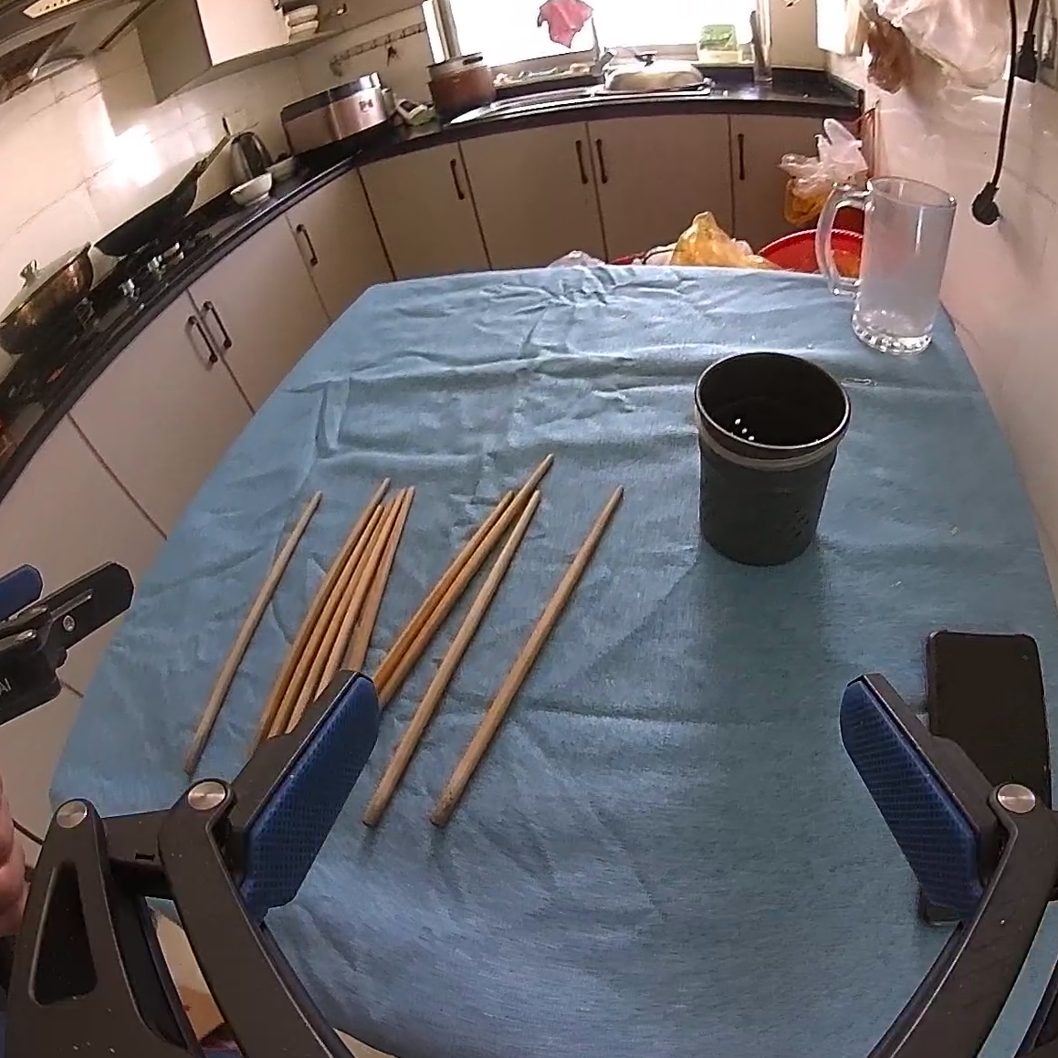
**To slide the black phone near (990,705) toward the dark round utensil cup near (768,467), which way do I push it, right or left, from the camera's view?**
Left.

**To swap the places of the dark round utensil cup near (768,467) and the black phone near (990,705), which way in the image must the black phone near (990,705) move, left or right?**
Left.

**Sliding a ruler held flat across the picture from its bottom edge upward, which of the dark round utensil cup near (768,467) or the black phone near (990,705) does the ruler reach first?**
The black phone.

